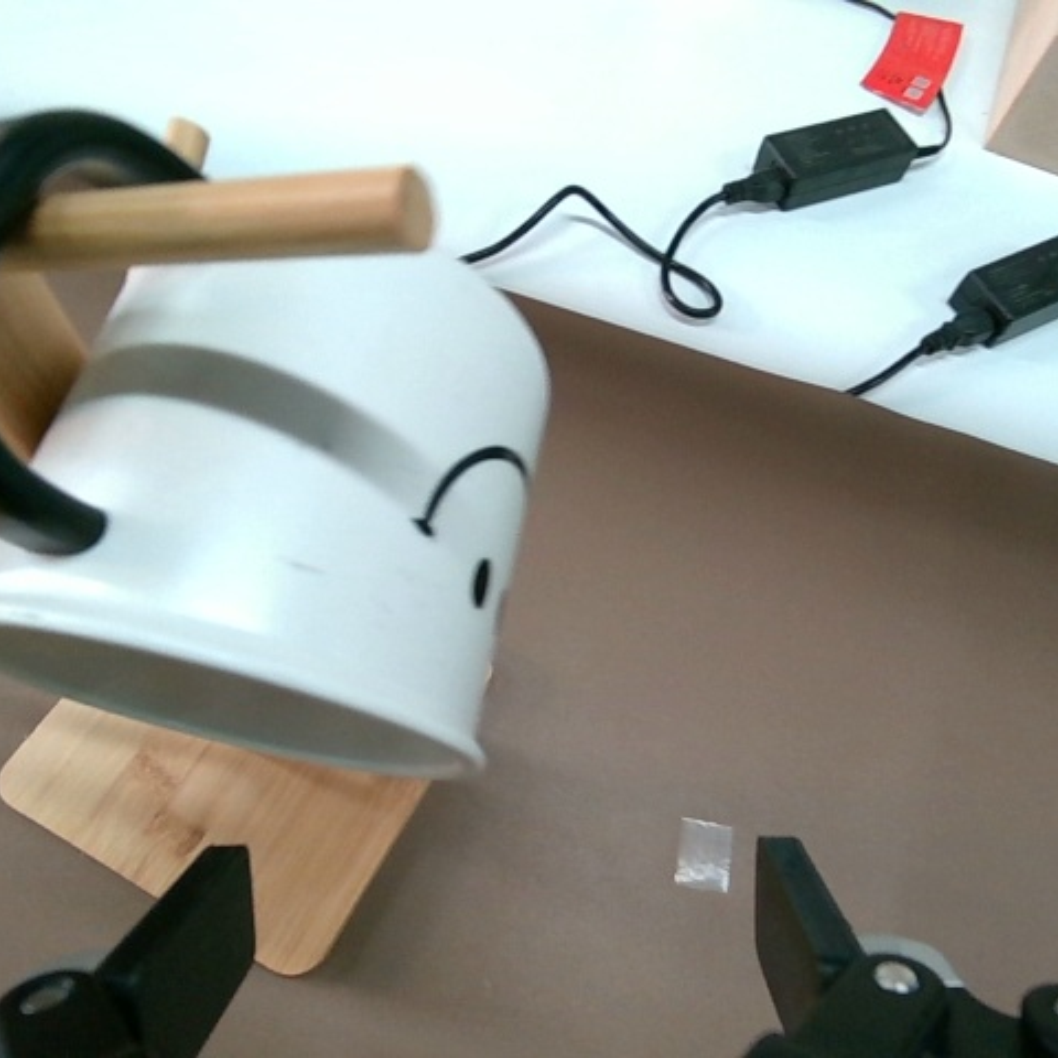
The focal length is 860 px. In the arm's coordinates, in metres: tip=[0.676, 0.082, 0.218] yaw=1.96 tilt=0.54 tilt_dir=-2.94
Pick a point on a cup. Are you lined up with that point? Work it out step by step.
Cup: at (272, 530)
Where the gripper would land: (485, 908)
Offset right in the image: about -0.039 m
Offset up in the image: about 0.043 m
Image right, in the arm's axes = (cos(yaw), sin(yaw)) = (cos(1.96), sin(1.96)) = (-0.379, 0.925)
Image up, in the arm's axes = (-sin(yaw), cos(yaw)) = (-0.925, -0.379)
Move = offset right * image right + offset up * image up = -0.039 * (-0.379, 0.925) + 0.043 * (-0.925, -0.379) = (-0.025, -0.052) m
New position = tip + move = (0.676, 0.082) + (-0.025, -0.052) = (0.651, 0.030) m
Distance to move = sqrt((-0.025)^2 + (-0.052)^2) = 0.058 m
Lined up (within 0.02 m)? 0.058 >= 0.02, so no
